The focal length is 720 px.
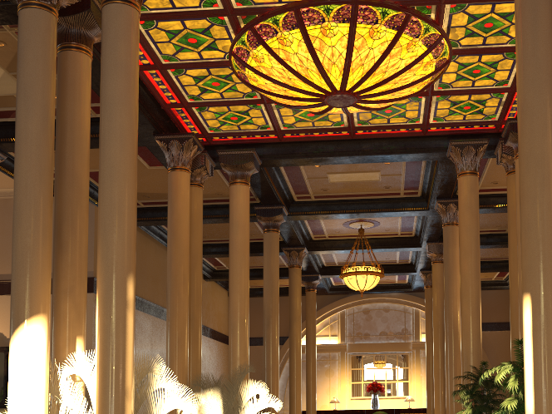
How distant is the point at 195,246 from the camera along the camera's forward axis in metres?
12.8

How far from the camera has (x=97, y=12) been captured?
861 cm

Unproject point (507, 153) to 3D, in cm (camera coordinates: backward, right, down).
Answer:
(-1219, 385, -90)

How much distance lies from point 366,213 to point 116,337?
422 inches

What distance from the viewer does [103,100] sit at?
7355mm

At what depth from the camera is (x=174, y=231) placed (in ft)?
39.2

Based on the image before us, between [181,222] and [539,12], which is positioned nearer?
[539,12]

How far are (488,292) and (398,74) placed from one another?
64.7 feet

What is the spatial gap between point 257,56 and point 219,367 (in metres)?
18.3

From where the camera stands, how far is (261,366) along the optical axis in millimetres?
28220

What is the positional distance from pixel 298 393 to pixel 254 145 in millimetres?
8369

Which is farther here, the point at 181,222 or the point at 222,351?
the point at 222,351

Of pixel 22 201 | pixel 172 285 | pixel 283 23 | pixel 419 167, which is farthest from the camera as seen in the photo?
pixel 419 167

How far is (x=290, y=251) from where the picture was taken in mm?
20068

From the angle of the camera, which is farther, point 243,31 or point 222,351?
point 222,351

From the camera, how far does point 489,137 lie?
12813 mm

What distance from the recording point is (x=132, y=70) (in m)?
7.46

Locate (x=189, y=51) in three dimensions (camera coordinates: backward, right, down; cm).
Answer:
(-1030, -114, -198)

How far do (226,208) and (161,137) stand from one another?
5127 mm

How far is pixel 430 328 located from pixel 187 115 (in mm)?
13530

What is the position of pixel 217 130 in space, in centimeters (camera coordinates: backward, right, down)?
(-1289, -99, -125)

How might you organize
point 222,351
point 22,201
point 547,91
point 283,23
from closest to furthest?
point 547,91 → point 22,201 → point 283,23 → point 222,351

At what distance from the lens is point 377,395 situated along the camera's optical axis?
2462 centimetres
